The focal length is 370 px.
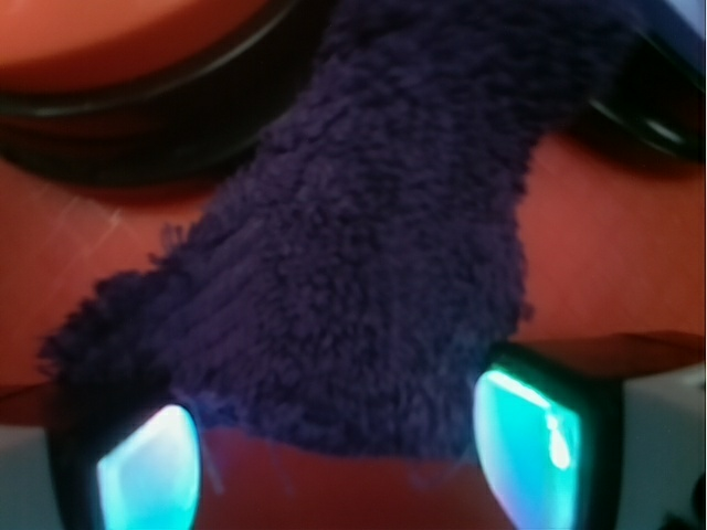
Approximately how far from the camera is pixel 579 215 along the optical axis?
7.0cm

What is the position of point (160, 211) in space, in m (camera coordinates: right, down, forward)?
(-0.032, -0.011, 0.065)

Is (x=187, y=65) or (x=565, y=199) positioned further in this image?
(x=565, y=199)

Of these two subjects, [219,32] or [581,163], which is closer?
[219,32]

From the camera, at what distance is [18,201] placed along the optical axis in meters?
0.066

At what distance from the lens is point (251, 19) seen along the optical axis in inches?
1.91

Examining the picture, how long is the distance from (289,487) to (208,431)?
0.018 meters

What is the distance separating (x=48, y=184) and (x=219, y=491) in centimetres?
6.6

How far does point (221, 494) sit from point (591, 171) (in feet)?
0.309

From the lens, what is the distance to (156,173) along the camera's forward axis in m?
0.060

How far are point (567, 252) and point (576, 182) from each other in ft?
0.046

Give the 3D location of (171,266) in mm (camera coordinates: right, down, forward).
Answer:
(-30, -1, 65)

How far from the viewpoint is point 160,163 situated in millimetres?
60

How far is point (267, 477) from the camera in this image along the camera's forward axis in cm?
6.4

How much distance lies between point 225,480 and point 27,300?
0.050 meters

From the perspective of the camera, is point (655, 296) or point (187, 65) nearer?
point (187, 65)

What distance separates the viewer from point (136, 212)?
6.5 centimetres

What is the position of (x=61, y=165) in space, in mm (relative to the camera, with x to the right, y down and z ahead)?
(-49, -19, 62)

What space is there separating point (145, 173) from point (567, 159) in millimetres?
79

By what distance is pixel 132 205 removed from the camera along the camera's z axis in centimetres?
6.5

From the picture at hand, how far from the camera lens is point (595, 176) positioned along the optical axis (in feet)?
0.230
